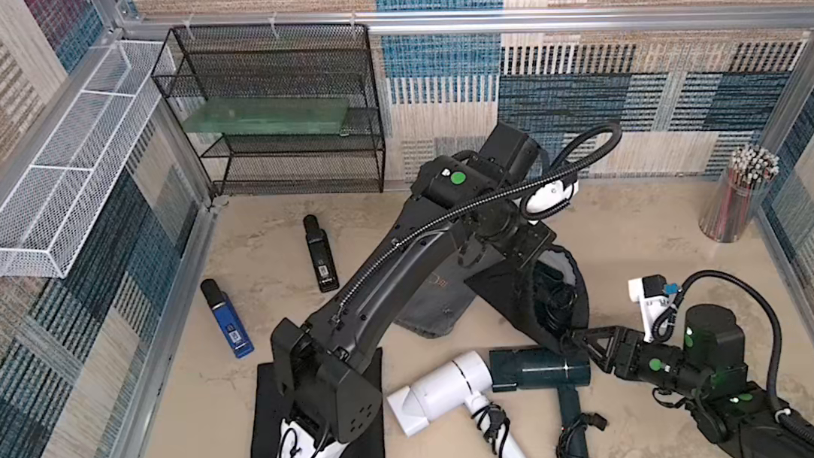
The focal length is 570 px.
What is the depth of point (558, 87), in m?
1.098
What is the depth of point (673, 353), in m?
0.741
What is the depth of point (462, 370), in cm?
88.9
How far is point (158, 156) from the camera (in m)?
1.102
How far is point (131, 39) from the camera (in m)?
0.946
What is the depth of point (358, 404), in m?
0.545
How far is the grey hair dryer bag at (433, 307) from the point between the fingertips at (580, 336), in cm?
29.2
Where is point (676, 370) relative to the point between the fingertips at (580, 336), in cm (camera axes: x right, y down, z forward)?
9.7, 2.4, -11.6
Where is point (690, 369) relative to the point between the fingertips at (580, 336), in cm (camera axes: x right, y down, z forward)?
11.1, 2.0, -12.6
